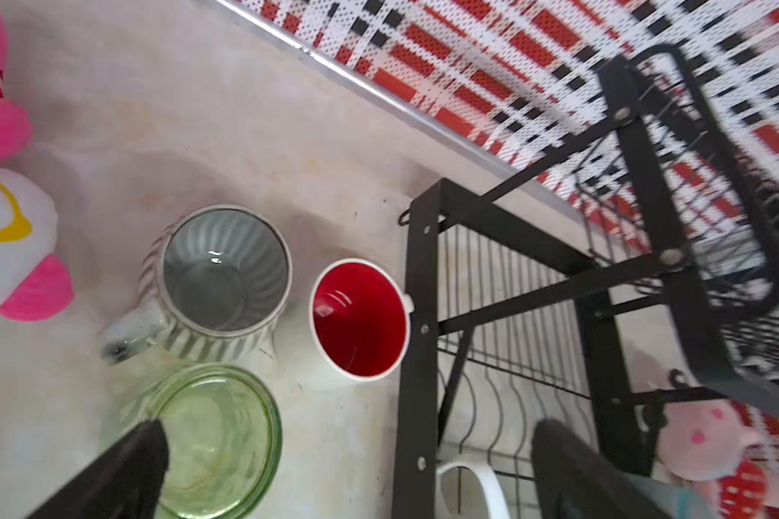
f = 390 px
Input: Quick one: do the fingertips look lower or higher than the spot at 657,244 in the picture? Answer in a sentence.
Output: In the picture, the fingertips appear lower than the spot at 657,244.
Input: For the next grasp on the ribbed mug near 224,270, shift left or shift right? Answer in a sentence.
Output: Horizontally, the ribbed mug near 224,270 is offset from the gripper to the left.
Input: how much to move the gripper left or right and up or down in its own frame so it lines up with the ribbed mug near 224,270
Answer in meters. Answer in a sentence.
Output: In gripper coordinates, pointing the fingers straight at the ribbed mug near 224,270 calls for a shift of 0.094 m left and 0.079 m down.
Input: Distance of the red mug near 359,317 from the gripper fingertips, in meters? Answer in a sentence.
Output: Measured from the fingertips, the red mug near 359,317 is 0.239 m away.
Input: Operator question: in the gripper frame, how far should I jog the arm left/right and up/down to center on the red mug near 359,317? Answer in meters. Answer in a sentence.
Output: The sideways and vertical offset from the gripper's axis to the red mug near 359,317 is 0.012 m right and 0.130 m down.
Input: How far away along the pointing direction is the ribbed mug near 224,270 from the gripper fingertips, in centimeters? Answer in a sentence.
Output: Along the gripper's pointing direction, the ribbed mug near 224,270 lies ahead of the fingertips by 19.1 cm.
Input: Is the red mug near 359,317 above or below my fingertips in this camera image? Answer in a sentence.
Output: In the camera image, the red mug near 359,317 is above the fingertips.
